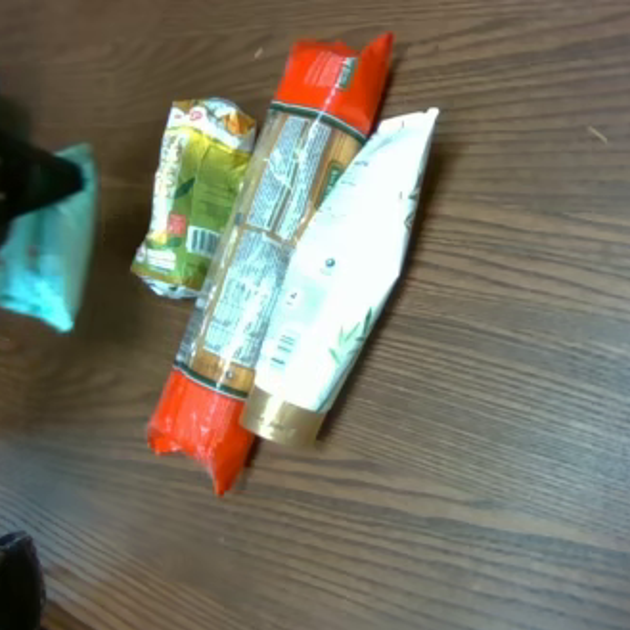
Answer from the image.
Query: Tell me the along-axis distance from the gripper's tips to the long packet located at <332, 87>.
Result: That'd be 0.344 meters.
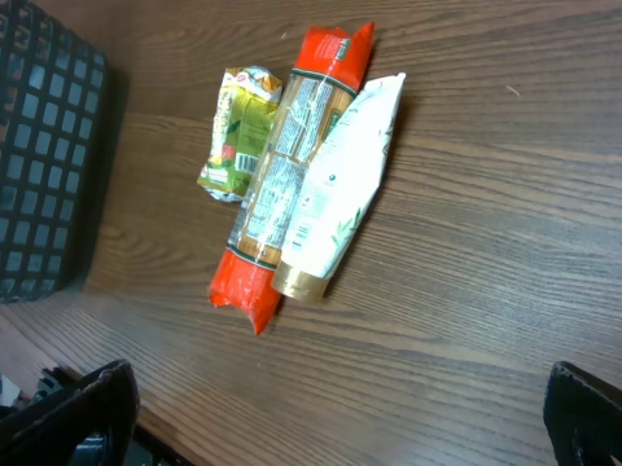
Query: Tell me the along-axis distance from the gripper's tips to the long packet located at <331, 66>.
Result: That'd be 0.341 meters.
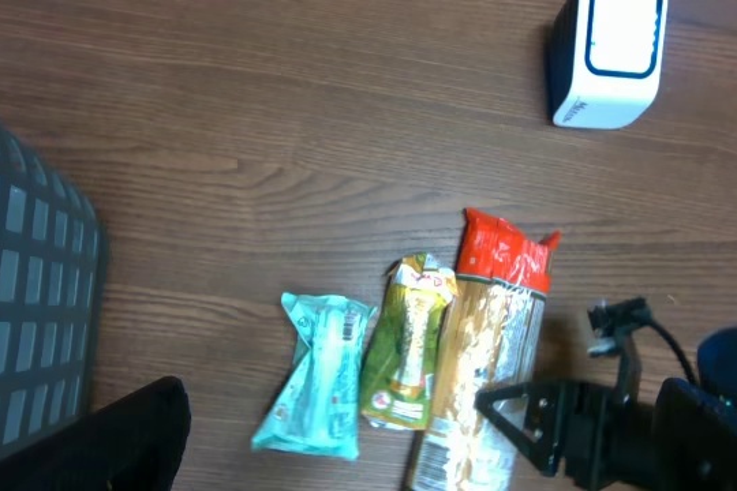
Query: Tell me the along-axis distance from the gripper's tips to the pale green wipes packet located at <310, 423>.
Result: That'd be 0.174 meters.
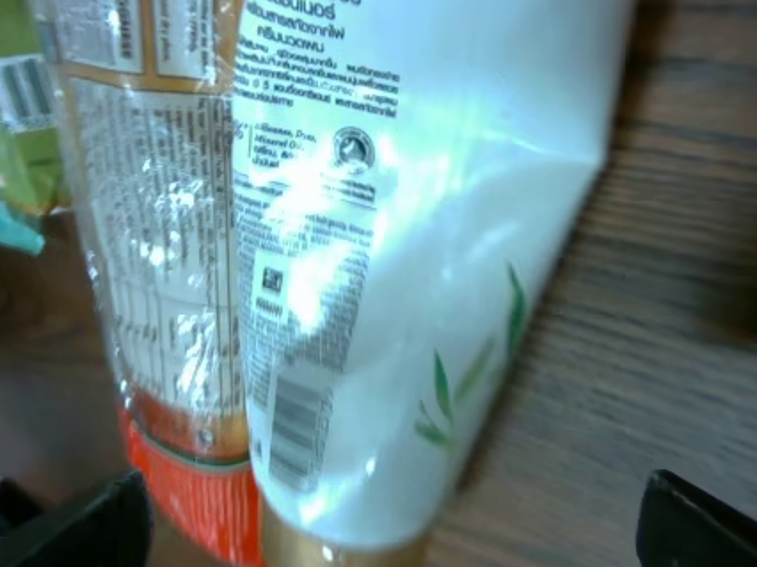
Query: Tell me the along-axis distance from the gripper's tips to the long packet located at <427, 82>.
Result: That'd be 0.016 meters.
